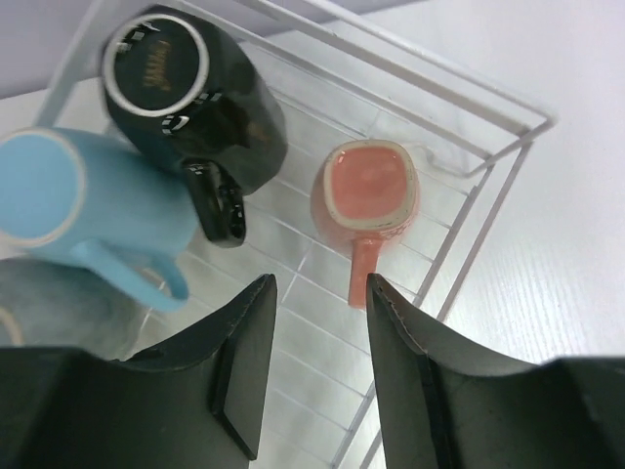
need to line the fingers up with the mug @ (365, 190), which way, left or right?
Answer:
Looks like right.
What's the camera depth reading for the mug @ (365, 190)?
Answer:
It's roughly 17.7 cm from the lens.
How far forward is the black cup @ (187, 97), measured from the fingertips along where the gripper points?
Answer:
Around 6.8 cm forward.
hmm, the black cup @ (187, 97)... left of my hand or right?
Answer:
Should be left.
